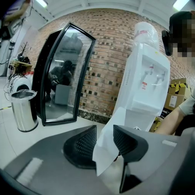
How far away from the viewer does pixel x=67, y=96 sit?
Approximately 58.3 cm
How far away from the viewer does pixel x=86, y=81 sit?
Approximately 74.2 cm
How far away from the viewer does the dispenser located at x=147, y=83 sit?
Approximately 27.5 cm
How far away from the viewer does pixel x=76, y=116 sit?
Approximately 64.6 cm
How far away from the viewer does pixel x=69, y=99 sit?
Approximately 60.7 cm
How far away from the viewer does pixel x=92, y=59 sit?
Approximately 68.9 cm
